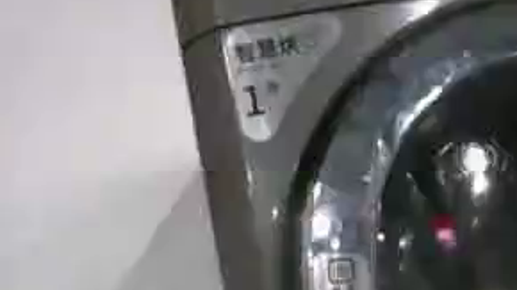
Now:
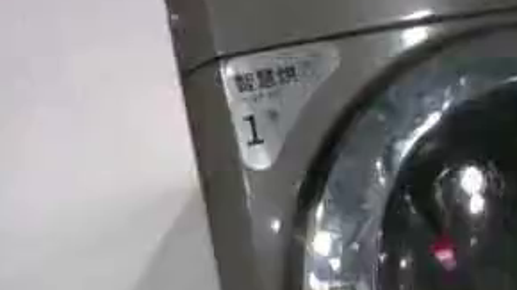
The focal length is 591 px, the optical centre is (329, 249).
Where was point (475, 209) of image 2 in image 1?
[477, 187]
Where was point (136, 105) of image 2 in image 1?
[137, 82]
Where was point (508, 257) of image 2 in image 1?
[510, 238]
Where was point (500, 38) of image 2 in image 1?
[506, 13]
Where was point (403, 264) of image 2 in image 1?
[403, 243]
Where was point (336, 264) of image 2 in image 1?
[334, 238]
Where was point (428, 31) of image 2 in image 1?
[433, 3]
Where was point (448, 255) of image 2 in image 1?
[448, 234]
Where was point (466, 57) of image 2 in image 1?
[471, 31]
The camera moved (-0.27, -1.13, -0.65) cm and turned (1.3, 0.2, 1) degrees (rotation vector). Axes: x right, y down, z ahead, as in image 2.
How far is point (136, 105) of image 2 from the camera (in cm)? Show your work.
Same point in image 1: (137, 82)
Lens distortion: small
With the camera's turn undone = (137, 82) rotated by (-1.3, -0.2, -1) degrees = (133, 100)
Shift in y = 100 − 105 = -5 px, too small to triangulate
Estimated depth ≈ 144.9 cm
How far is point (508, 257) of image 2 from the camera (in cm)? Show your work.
Same point in image 1: (510, 238)
Lens distortion: small
With the camera's turn undone = (510, 238) rotated by (-1.3, -0.2, -1) degrees = (508, 248)
Shift in y = 248 − 257 = -9 px, too small to triangulate
Estimated depth ≈ 66.4 cm
